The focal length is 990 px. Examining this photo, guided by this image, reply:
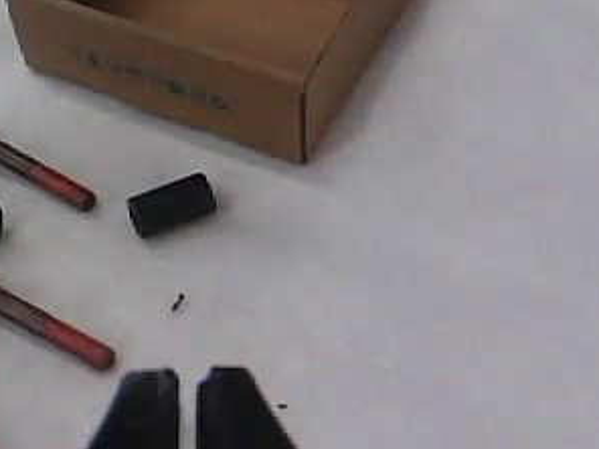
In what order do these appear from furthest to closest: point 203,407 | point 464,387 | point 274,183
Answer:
point 274,183 → point 464,387 → point 203,407

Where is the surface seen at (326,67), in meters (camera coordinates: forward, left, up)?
(0.418, -0.011, 0.066)

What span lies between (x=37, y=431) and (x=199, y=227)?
10.9cm

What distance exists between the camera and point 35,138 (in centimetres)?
45.1

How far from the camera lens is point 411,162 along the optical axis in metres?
0.441

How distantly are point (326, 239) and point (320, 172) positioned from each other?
0.036m

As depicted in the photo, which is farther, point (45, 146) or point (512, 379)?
point (45, 146)

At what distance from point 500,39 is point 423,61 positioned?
1.57 inches

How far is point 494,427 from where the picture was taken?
1.206 feet

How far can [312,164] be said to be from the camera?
0.440 m

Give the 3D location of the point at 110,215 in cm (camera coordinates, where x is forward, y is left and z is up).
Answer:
(42.4, 8.2, 0.4)

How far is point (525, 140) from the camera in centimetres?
44.9

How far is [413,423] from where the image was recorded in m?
0.368

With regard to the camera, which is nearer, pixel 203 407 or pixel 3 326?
pixel 203 407

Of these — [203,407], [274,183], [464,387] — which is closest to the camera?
[203,407]

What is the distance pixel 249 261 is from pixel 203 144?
0.068 metres

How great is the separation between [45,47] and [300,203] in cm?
14.0

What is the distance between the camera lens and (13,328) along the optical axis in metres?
0.389

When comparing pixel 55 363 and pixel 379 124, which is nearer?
pixel 55 363

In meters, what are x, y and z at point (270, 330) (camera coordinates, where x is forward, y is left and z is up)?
(0.390, 0.012, -0.042)

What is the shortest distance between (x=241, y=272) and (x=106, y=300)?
0.186 ft

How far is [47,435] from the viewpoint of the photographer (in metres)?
0.363

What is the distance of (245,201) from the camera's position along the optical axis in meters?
0.428
